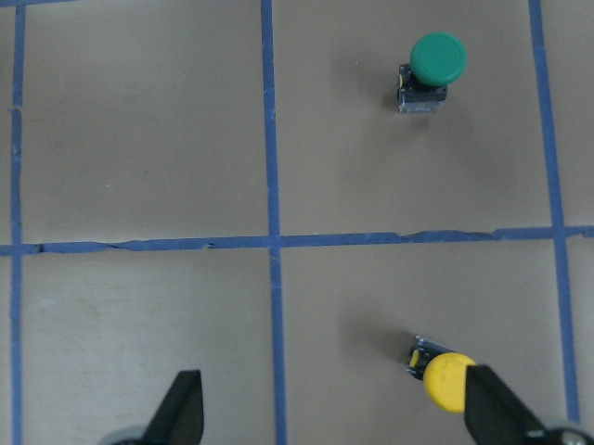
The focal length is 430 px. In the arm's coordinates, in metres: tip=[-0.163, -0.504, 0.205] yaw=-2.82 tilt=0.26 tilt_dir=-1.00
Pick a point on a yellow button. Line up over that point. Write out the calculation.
Yellow button: at (444, 377)
Spot straight below the gripper: (331, 325)
Offset right in the image ≈ 0.073 m
Offset up in the image ≈ -0.028 m
Image right, in the arm's axes = (cos(yaw), sin(yaw)) = (cos(-2.82), sin(-2.82)) = (-0.949, -0.316)
Image up, in the arm's axes = (-sin(yaw), cos(yaw)) = (0.316, -0.949)
Move = offset right × image right + offset up × image up = 0.073 × (-0.949, -0.316) + (-0.028) × (0.316, -0.949) = (-0.078, 0.004) m
Goal = tip + move = (-0.163, -0.504) + (-0.078, 0.004) = (-0.241, -0.500) m
Distance to move = √((-0.078)² + 0.004²) = 0.078 m
Already lined up (within 0.02 m)? 0.078 ≥ 0.02, so no
